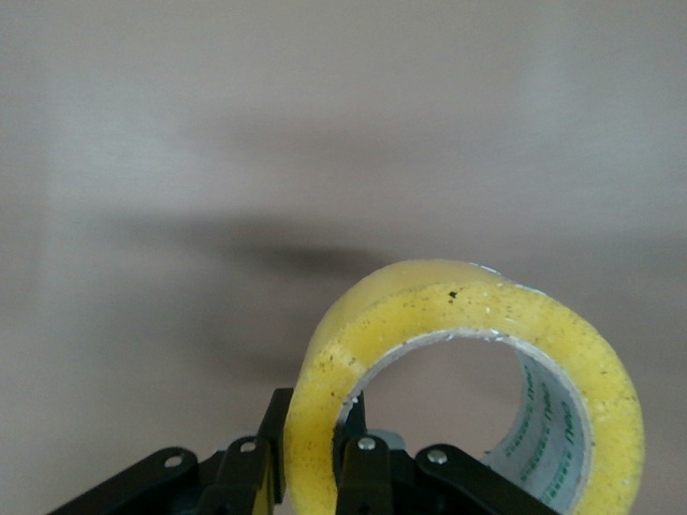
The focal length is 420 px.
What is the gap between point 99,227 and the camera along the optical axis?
349 millimetres

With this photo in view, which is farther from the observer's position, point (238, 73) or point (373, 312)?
point (238, 73)

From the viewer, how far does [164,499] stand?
102mm

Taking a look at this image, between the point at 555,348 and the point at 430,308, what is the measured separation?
0.04 meters

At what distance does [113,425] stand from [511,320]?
386mm

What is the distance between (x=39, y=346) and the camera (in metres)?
0.37

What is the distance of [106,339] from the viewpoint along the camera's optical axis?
36.4 centimetres

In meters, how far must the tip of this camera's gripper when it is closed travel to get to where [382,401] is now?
0.19

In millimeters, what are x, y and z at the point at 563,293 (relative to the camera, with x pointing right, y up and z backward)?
(165, -26, -315)

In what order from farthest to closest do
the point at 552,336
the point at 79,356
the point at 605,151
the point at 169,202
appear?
1. the point at 79,356
2. the point at 169,202
3. the point at 605,151
4. the point at 552,336

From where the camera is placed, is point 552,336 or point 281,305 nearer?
point 552,336

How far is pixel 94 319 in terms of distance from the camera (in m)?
0.36

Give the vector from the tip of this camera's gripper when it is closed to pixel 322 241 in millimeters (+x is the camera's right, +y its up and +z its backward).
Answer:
(-8, 73, -165)

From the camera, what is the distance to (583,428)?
13.0cm

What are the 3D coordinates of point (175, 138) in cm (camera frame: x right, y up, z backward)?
(-13.6, 9.6, -33.0)

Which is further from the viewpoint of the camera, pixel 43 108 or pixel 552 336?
pixel 43 108

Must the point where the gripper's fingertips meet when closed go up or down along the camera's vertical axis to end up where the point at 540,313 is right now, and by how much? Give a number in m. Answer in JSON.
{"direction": "up", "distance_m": 0.043}

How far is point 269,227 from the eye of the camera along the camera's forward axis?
33.2cm

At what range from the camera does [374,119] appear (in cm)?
31.1

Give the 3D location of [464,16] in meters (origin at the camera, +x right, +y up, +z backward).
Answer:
(0.085, 0.174, -0.294)

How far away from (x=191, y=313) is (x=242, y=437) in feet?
0.82

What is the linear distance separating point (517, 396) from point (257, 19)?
1.156 feet

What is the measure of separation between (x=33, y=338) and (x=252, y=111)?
285 millimetres

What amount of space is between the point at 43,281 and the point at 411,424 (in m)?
0.34

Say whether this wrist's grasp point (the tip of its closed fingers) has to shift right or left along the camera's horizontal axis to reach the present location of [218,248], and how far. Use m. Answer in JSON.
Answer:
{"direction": "left", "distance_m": 0.093}

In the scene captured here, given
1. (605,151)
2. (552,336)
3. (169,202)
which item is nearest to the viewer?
(552,336)

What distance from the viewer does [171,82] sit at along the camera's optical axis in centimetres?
32.4
